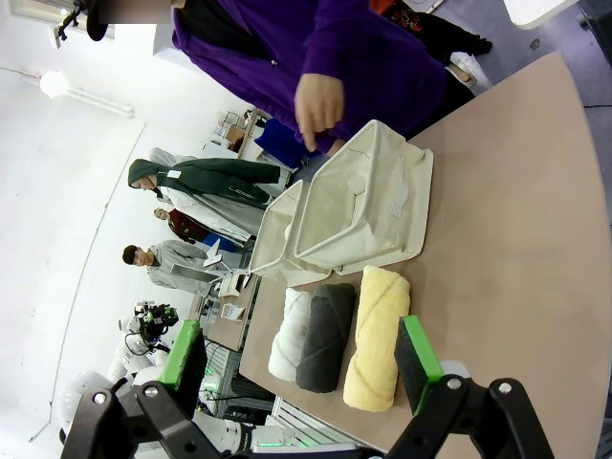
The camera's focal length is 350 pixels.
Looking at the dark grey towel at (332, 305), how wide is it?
Roughly 7.8 centimeters

